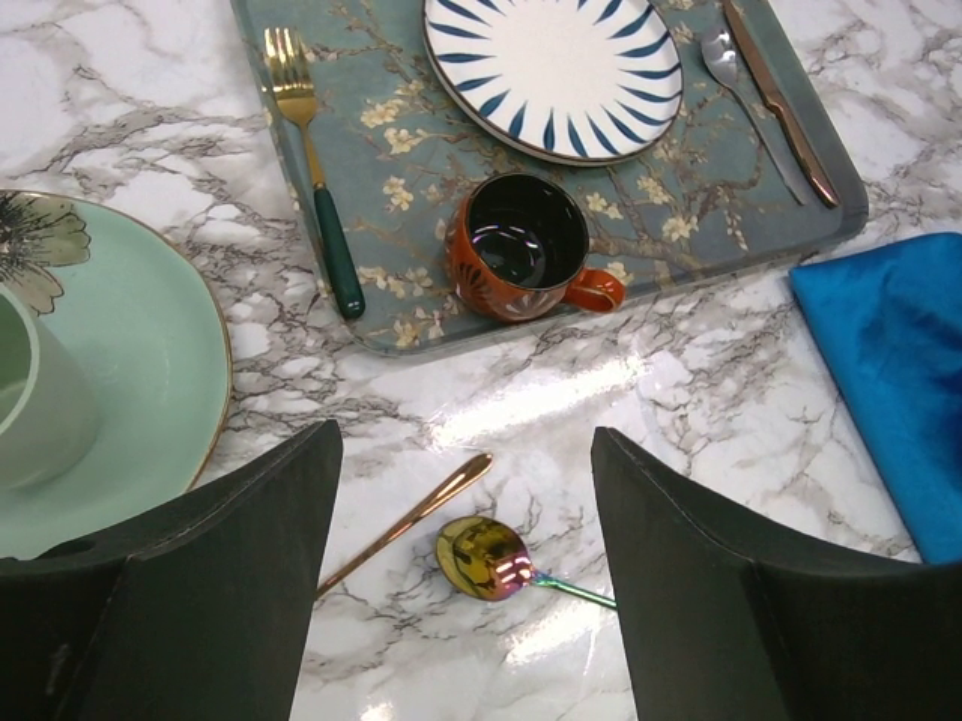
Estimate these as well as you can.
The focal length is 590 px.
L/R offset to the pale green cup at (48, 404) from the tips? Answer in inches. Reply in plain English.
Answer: 6.1 inches to the left, roughly.
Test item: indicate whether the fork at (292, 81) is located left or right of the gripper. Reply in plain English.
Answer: It's left for the fork at (292, 81).
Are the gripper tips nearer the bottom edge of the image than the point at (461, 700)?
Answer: No.
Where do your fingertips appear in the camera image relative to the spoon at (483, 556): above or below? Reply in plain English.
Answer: In the camera image, the fingertips are above the spoon at (483, 556).
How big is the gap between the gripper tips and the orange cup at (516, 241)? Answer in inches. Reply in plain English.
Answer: About 9.5 inches from the orange cup at (516, 241).
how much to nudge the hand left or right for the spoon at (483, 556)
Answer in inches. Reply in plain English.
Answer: Maybe 0.2 inches to the right.
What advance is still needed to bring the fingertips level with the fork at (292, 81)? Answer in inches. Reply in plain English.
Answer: Around 11.7 inches forward.
